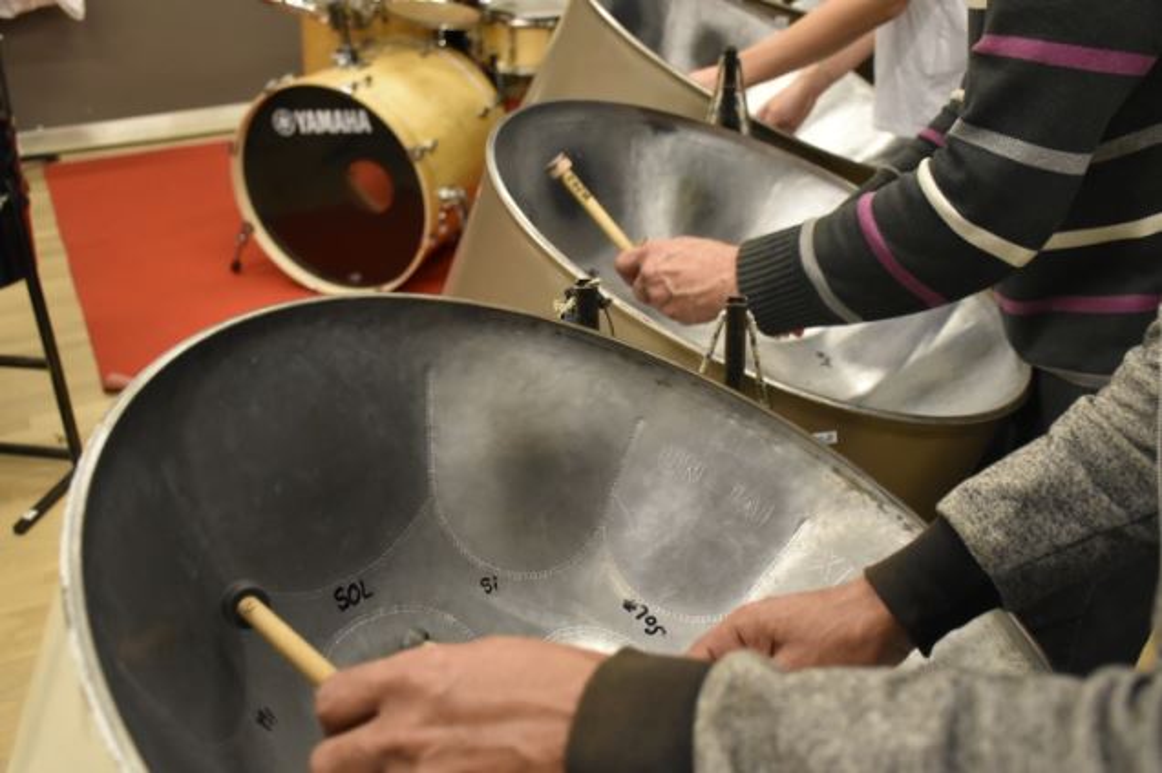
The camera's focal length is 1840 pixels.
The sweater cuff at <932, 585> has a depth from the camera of 1.13 m.
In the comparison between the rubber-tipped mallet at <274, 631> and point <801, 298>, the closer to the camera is the rubber-tipped mallet at <274, 631>.
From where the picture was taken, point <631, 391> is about 1.30 m away.
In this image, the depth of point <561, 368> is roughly 1.31 m.
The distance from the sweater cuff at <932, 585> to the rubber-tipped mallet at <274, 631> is 0.40 m.
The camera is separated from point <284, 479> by 1.21 m.
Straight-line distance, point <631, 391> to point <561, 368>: 0.05 m.
